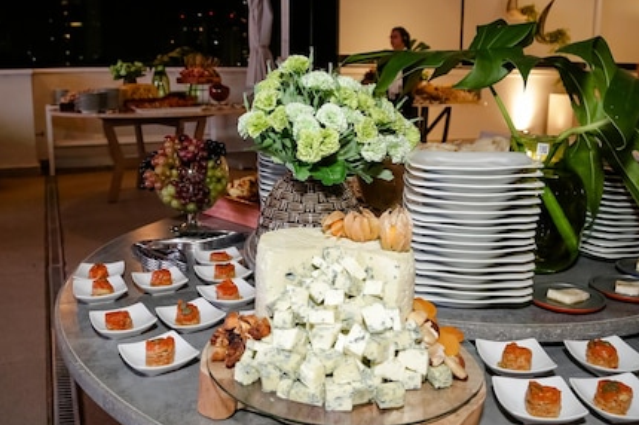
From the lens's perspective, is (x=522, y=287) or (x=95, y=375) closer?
(x=95, y=375)

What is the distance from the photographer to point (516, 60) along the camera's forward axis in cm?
154

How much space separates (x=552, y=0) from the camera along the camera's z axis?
9.26 metres

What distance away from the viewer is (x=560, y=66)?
164 cm

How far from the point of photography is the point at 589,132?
1678mm

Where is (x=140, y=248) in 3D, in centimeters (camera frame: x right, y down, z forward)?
(-55, 11, 204)

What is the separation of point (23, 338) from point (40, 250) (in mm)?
1623

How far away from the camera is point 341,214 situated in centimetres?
136

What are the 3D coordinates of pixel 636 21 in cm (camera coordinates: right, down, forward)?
(480, -290, 1041)

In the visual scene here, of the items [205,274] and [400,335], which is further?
[205,274]

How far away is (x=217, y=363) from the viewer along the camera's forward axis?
115 cm

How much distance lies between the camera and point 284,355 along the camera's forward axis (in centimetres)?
107

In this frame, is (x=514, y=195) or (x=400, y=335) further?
(x=514, y=195)

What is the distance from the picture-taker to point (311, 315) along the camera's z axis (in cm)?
109

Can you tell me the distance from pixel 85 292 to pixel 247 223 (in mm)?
843

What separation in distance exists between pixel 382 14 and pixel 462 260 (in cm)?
701

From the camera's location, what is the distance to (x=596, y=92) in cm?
169

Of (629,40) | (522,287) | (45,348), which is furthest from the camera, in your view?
(629,40)

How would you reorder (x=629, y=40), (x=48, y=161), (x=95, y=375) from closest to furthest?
(x=95, y=375)
(x=48, y=161)
(x=629, y=40)

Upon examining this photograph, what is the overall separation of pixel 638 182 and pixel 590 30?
925 cm

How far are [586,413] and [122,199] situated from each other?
5.80m

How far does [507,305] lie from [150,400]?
0.82 metres

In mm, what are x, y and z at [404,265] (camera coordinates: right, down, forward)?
(150, 93, 1199)
